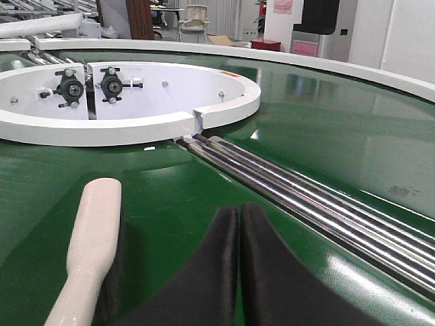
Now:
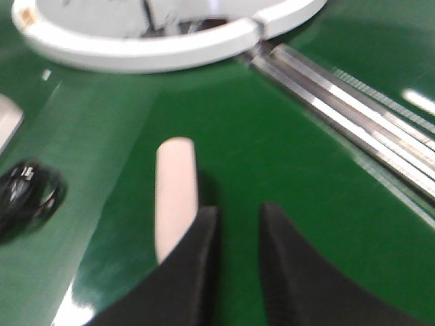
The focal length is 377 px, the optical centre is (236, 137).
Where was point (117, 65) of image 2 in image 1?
[53, 139]
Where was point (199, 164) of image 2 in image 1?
[125, 218]
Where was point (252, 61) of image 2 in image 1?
[188, 145]
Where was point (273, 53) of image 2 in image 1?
[208, 141]
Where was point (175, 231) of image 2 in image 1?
[89, 247]
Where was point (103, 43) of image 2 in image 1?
[43, 119]
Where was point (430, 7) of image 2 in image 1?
[341, 120]
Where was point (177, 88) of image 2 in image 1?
[112, 161]
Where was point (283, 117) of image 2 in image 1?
[214, 185]
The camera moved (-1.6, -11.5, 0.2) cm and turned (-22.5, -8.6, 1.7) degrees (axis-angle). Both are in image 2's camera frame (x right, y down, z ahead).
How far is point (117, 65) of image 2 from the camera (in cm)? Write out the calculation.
Match in image 1: (53, 139)
Lens distortion: small
Without the rotation = (53, 139) rotated by (22.5, 8.6, -1.7) degrees = (106, -7)
Parallax in y = -7 − 65 = -72 px
Pixels from centre = -7 − 137 = -144 px
Depth = (focal length × move down − pixels from centre × move ahead) / parallax = (377 × (-11.5) − (-144) × 0.2) / (-72) = (-4335.5 − (-28.8)) / (-72) = -4306.7 / (-72) = 59.8 cm
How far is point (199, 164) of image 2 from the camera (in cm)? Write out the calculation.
Match in image 1: (125, 218)
Lens distortion: small
Without the rotation = (125, 218) rotated by (22.5, 8.6, -1.7) degrees = (186, 70)
Parallax in y = 70 − 164 = -94 px
Pixels from centre = 70 − 137 = -67 px
Depth = (focal length × move down − pixels from centre × move ahead) / parallax = (377 × (-11.5) − (-67) × 0.2) / (-94) = (-4335.5 − (-13.4)) / (-94) = -4322.1 / (-94) = 46.0 cm
